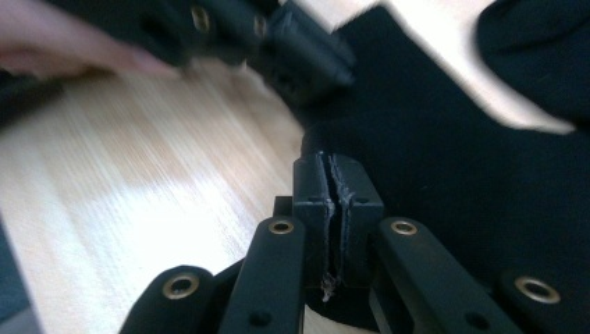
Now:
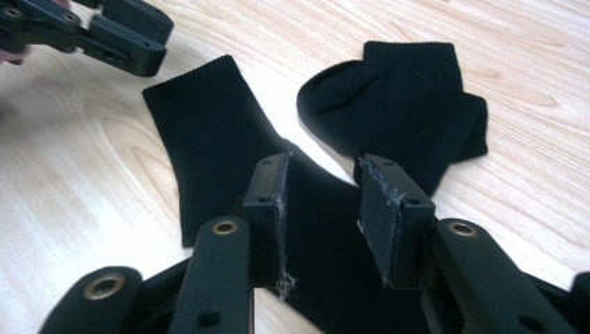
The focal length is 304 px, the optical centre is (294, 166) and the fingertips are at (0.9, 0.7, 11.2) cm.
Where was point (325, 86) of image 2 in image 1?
[520, 12]
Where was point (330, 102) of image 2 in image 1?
[529, 35]
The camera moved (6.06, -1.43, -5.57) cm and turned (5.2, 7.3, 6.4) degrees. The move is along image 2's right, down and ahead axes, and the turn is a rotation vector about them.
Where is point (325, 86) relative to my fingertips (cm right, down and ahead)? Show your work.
In image 1: (520, 12)
Lens distortion: small
With the camera's turn undone = (520, 12) rotated by (-5.2, -7.3, -6.4) degrees = (443, 36)
Shift in x = 443 - 325 = 118 px
Pixels from centre = 443 - 294 = 149 px
Depth = (focal length * move right - pixels from centre * move ahead) / shift = (304 * 6.06 - 149 * (-5.57)) / 118 = (1842.24 - (-829.93)) / 118 = 2672.17 / 118 = 22.6 cm
Right of the camera = (x - centre x) * depth / focal length = (325 - 294) * 22.6 / 304 = 2.3 cm
Down from the camera = (y - centre y) * depth / focal length = (86 - 166) * 22.6 / 304 = -5.9 cm
From the fingertips = (right, down, depth) - fingertips = (2.3, -5.9, 22.6) - (0.9, 0.7, 11.2) = (1.4, -6.6, 11.4) cm
Would closing now pinch that exact spot? no
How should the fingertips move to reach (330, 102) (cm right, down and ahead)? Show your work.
In image 1: (529, 35)
Lens distortion: small
With the camera's turn undone = (529, 35) rotated by (-5.2, -7.3, -6.4) degrees = (453, 55)
Shift in x = 453 - 330 = 123 px
Pixels from centre = 453 - 294 = 159 px
Depth = (focal length * move right - pixels from centre * move ahead) / shift = (304 * 6.06 - 159 * (-5.57)) / 123 = (1842.24 - (-885.63)) / 123 = 2727.87 / 123 = 22.2 cm
Right of the camera = (x - centre x) * depth / focal length = (330 - 294) * 22.2 / 304 = 2.6 cm
Down from the camera = (y - centre y) * depth / focal length = (102 - 166) * 22.2 / 304 = -4.7 cm
From the fingertips = (right, down, depth) - fingertips = (2.6, -4.7, 22.2) - (0.9, 0.7, 11.2) = (1.7, -5.4, 11.0) cm
Would closing now pinch that exact spot? no
